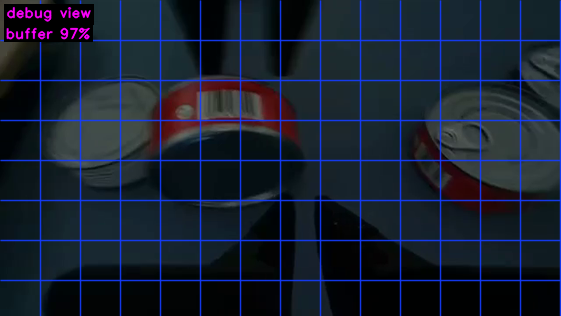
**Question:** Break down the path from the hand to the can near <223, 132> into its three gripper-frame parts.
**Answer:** Move the gripper 1.4 inches left, 1.0 inches up and 0.8 inches forward.

